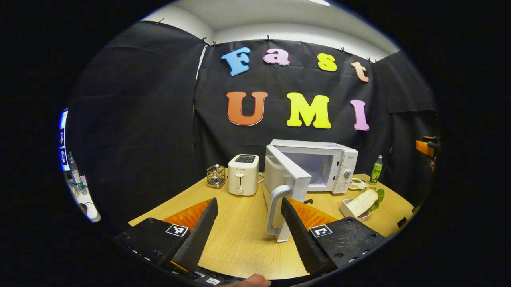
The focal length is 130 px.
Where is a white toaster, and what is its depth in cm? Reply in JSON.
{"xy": [244, 164], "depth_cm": 48.2}
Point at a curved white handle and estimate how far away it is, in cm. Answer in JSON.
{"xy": [282, 190], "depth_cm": 19.7}
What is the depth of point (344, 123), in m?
0.77
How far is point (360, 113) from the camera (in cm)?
72.4
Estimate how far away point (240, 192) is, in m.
0.47
